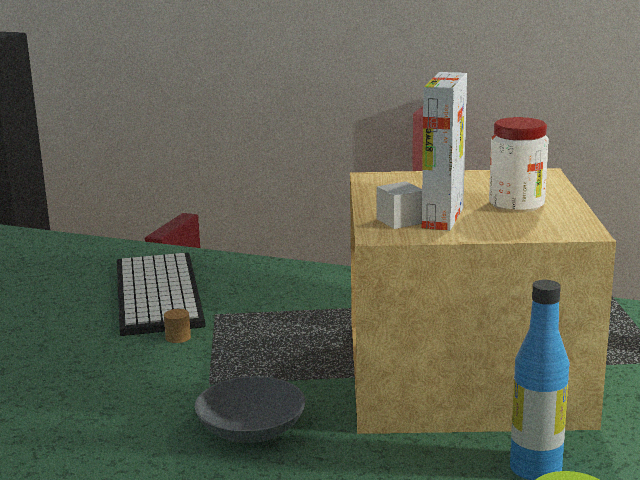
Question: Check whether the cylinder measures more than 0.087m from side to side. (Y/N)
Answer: N

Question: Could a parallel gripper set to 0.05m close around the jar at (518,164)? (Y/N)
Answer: N

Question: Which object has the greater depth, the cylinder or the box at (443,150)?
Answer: cylinder

